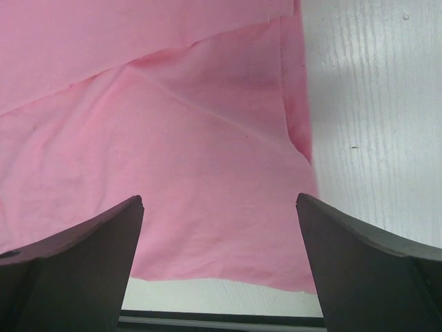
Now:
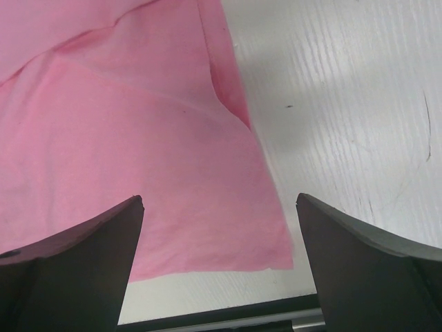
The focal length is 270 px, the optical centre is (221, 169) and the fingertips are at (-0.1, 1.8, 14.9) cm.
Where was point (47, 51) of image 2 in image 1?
[124, 64]
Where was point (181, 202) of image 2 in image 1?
[228, 217]
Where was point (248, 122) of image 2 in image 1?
[310, 156]
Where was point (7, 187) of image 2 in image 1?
[62, 177]
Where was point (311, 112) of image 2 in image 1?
[375, 156]
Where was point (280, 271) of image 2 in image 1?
[312, 295]
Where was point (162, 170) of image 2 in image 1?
[214, 186]
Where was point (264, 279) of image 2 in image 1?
[295, 297]
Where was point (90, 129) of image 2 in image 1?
[149, 138]
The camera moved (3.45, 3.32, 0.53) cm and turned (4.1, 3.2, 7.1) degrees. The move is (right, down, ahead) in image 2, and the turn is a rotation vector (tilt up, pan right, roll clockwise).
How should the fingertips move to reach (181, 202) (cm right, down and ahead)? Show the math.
In image 1: (228, 217)
Lens distortion: small
With the camera's turn undone = (228, 217) rotated by (-4.1, -3.2, -7.1) degrees = (220, 237)
Shift in x = 220 - 181 = 39 px
Pixels from centre = 220 - 221 = -1 px
Depth = (focal length × move right - pixels from centre × move ahead) / shift = (270 × 3.45 - (-1) × 0.53) / 39 = (931.5 - (-0.53)) / 39 = 932.03 / 39 = 23.9 cm
Right of the camera = (x - centre x) × depth / focal length = (181 - 221) × 23.9 / 270 = -3.5 cm
Down from the camera = (y - centre y) × depth / focal length = (202 - 169) × 23.9 / 270 = 2.9 cm
From the fingertips = (right, down, depth) - fingertips = (-3.5, 2.9, 23.9) - (-0.1, 1.8, 14.9) = (-3.4, 1.1, 9.0) cm
Between the fingers? no
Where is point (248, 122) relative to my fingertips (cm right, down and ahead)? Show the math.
In image 1: (310, 156)
Lens distortion: small
With the camera's turn undone = (310, 156) rotated by (-4.1, -3.2, -7.1) degrees = (292, 166)
Shift in x = 292 - 248 = 44 px
Pixels from centre = 292 - 221 = 71 px
Depth = (focal length × move right - pixels from centre × move ahead) / shift = (270 × 3.45 - 71 × 0.53) / 44 = (931.5 - 37.63) / 44 = 893.87 / 44 = 20.3 cm
Right of the camera = (x - centre x) × depth / focal length = (248 - 221) × 20.3 / 270 = 2.0 cm
Down from the camera = (y - centre y) × depth / focal length = (122 - 169) × 20.3 / 270 = -3.5 cm
From the fingertips = (right, down, depth) - fingertips = (2.0, -3.5, 20.3) - (-0.1, 1.8, 14.9) = (2.1, -5.3, 5.4) cm
Between the fingers? no
